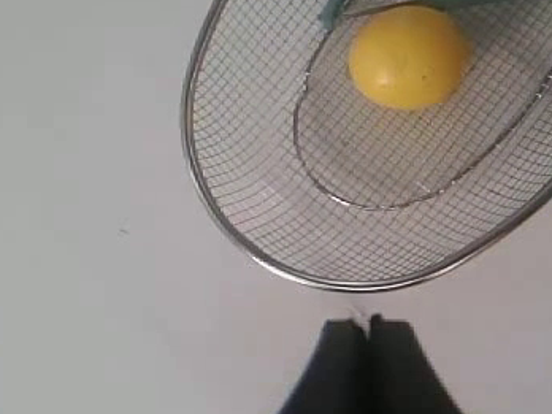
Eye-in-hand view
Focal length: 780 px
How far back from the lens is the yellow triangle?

yellow triangle not found

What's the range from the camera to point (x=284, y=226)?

~45.5 centimeters

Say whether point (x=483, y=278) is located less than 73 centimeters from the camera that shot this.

yes

